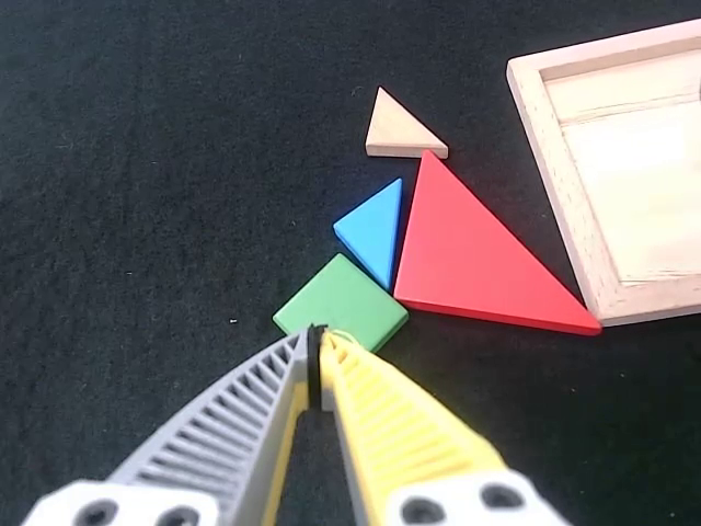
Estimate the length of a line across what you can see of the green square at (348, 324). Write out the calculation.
Physical span ≈ 3.5 cm
Endpoints: (306, 282), (376, 352)
Apparent span = √((376 - 306)² + (352 - 282)²) = 99 px
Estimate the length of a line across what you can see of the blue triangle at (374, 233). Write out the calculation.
Physical span ≈ 2.4 cm
Endpoints: (334, 230), (398, 235)
Apparent span = √((398 - 334)² + (235 - 230)²) = 64 px
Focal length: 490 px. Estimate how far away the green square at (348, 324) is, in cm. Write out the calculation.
Distance = focal length × physical span / apparent span = 490 × 3.5 / 99 = 17.3 cm
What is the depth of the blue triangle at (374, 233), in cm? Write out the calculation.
Distance = focal length × physical span / apparent span = 490 × 2.4 / 64 = 18.4 cm
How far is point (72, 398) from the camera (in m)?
0.18
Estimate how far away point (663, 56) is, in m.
0.19
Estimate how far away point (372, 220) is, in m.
0.18
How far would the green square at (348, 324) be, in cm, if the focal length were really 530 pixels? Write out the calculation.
Distance = focal length × physical span / apparent span = 530 × 3.5 / 99 = 18.7 cm
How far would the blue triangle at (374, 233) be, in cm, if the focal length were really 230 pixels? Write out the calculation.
Distance = focal length × physical span / apparent span = 230 × 2.4 / 64 = 8.6 cm
